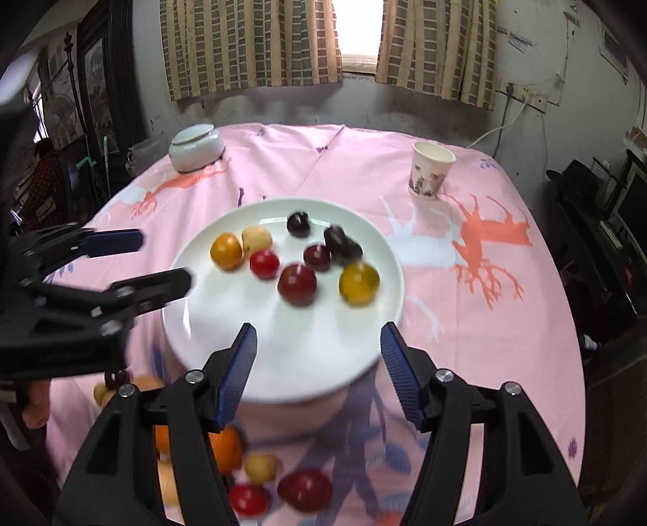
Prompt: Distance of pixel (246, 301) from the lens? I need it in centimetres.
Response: 25.8 centimetres

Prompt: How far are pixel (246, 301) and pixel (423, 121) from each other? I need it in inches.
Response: 41.0 inches

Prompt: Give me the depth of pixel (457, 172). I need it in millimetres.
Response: 434 millimetres

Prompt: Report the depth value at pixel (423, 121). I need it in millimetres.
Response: 874 millimetres

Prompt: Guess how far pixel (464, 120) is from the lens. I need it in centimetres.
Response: 79.7 centimetres

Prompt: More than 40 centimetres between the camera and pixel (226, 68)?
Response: yes

